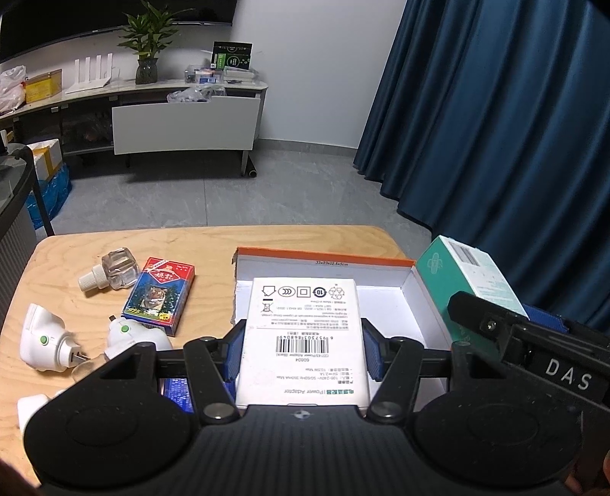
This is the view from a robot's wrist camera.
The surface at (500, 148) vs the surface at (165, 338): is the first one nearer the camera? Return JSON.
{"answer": false}
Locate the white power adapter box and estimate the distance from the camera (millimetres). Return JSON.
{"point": [303, 328], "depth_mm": 131}
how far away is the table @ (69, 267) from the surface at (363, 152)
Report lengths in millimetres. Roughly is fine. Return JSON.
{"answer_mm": 1614}
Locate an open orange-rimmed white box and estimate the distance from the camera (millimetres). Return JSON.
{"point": [385, 294], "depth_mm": 357}
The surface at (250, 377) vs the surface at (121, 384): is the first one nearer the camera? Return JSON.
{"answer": false}
